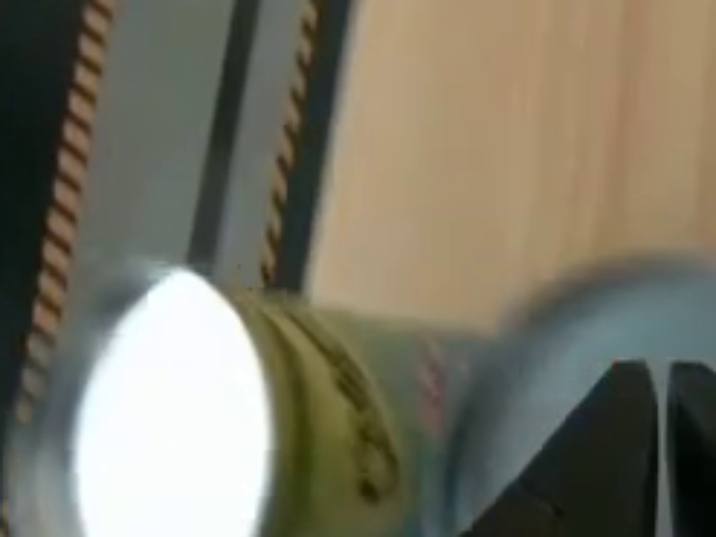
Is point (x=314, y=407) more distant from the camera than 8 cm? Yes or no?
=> yes
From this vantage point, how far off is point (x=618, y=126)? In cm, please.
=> I'd estimate 23.1 cm.
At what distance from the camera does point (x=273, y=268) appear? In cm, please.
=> It's about 166.1 cm away.
